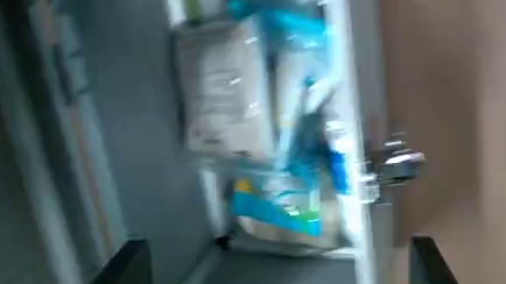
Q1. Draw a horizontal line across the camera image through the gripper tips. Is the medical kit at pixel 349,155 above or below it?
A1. above

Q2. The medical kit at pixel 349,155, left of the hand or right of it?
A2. right

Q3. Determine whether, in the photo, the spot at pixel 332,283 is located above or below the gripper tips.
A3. below

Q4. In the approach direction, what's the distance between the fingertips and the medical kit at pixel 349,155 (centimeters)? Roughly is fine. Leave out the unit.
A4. 7

